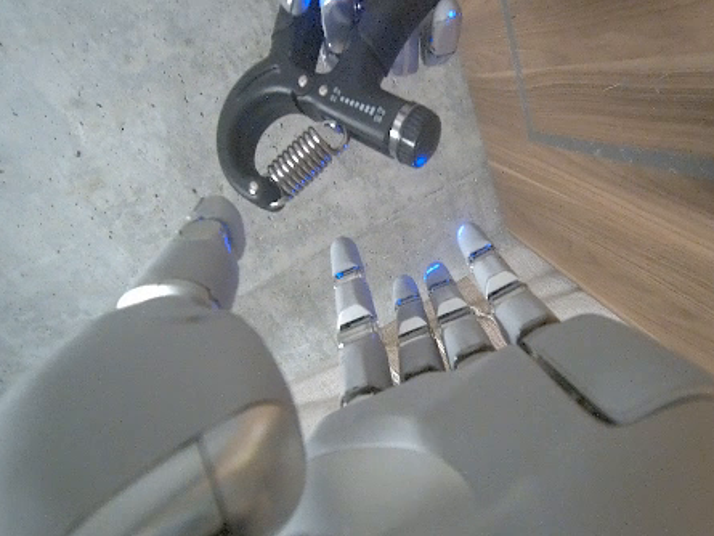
point (283, 334) camera depth: 91 cm
point (621, 174) camera depth: 38 cm
point (161, 92) camera depth: 72 cm
point (589, 74) camera depth: 38 cm
point (693, 77) camera depth: 26 cm
